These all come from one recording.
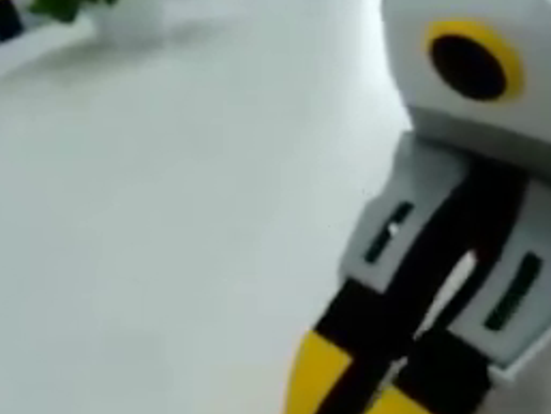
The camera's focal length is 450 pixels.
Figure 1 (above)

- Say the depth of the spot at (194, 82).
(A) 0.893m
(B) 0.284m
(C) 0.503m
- C
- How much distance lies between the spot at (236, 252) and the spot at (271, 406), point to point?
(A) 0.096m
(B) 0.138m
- A
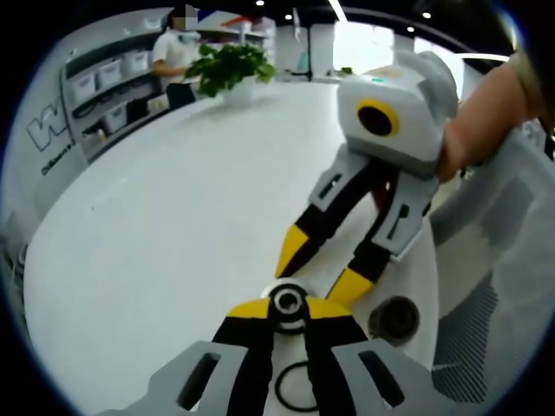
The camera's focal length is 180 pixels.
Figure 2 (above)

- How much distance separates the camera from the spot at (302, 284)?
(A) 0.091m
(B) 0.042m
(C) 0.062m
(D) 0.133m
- D
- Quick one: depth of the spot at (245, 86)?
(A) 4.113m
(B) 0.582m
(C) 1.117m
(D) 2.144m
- B
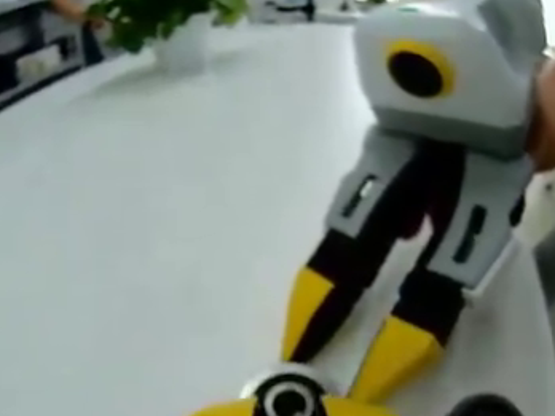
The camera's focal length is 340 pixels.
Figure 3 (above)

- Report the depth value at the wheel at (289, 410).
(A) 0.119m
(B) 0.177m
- A
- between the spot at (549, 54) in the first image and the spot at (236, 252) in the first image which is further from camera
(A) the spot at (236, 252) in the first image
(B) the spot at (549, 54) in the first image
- A
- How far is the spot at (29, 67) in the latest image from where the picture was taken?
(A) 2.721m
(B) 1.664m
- B
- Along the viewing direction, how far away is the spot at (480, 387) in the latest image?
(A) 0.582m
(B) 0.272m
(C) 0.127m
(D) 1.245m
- C
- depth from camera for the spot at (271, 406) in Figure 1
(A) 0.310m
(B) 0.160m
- B
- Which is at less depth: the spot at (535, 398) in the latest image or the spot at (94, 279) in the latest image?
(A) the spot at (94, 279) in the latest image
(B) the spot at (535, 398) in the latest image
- B
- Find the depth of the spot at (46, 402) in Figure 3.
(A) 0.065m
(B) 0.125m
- B
